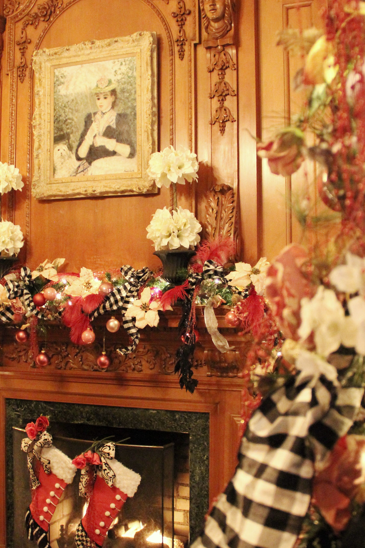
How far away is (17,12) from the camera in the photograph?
12.3 ft

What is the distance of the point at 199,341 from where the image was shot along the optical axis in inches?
121

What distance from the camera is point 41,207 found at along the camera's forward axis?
3608mm

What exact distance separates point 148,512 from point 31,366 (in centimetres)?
103

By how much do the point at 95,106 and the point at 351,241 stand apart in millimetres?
2946

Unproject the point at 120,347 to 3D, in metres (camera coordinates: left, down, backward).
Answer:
(0.33, 0.39, -3.23)

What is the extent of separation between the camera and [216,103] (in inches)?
128

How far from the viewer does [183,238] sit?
9.87 feet

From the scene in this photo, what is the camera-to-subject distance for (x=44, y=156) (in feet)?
11.7

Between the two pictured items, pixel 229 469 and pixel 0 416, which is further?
pixel 0 416

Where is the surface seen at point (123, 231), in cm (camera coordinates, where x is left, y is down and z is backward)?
(34, -24, -343)

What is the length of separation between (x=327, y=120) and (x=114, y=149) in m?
2.59

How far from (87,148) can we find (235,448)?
1.85 metres

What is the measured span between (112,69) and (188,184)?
2.76 feet

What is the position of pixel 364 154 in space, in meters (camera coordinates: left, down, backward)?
(-0.23, -0.15, -0.78)

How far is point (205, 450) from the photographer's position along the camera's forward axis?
3135mm

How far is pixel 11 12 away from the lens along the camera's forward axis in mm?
3765

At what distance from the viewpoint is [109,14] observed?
3.55 meters

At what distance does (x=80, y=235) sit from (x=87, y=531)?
1.62 m
